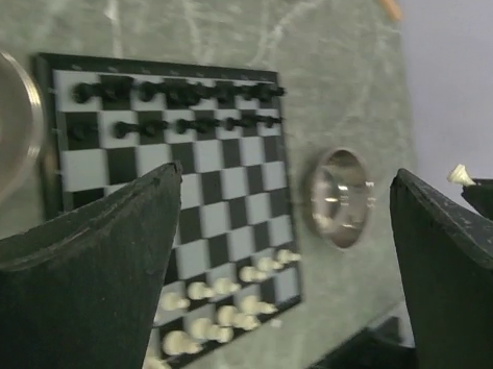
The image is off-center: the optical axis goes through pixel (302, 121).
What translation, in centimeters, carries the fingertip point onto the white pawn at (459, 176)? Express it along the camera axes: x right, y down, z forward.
(12.9, 2.6, 20.6)
